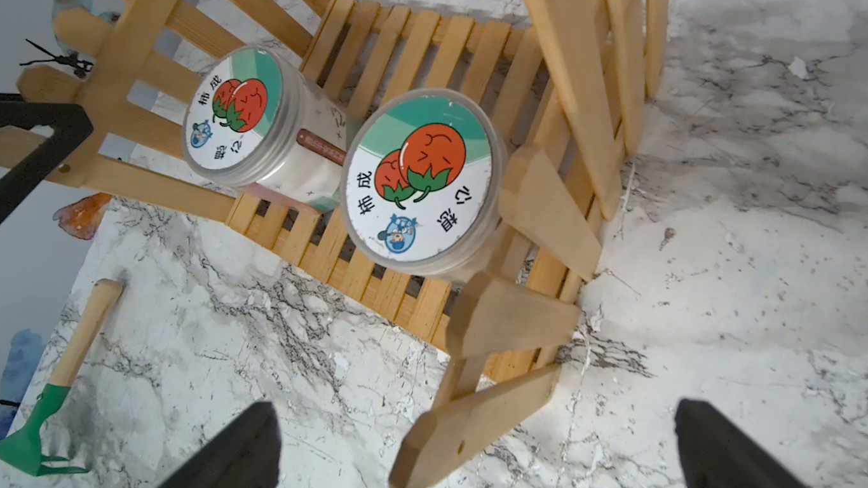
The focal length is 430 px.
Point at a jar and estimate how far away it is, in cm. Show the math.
Pixel: (427, 152)
Edges: (412, 274), (434, 88)
Size in pixels = √((434 - 412)² + (274 - 88)²) = 187 px
True size ≈ 8.2 cm
Depth = focal length × true size / size in pixels = 430 × 8.2 / 187 = 18.9 cm
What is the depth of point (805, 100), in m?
0.242
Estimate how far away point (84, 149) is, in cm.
25.5
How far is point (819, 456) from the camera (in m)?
0.201
